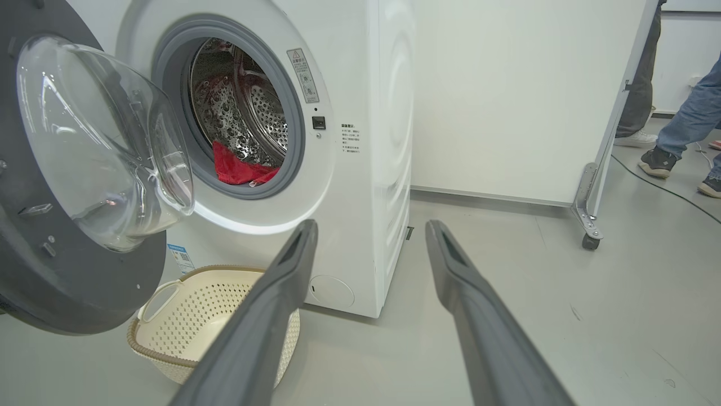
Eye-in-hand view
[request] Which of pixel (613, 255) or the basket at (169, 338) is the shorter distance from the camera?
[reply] the basket at (169, 338)
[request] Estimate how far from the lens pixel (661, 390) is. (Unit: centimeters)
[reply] 49.3 centimeters
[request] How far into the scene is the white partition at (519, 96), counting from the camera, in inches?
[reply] 32.8 inches
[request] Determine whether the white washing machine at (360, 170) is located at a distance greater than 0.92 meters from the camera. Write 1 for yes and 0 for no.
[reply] 0
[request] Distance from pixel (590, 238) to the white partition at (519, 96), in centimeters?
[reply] 48.9 centimeters
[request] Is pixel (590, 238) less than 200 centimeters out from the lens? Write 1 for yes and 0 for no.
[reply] 1
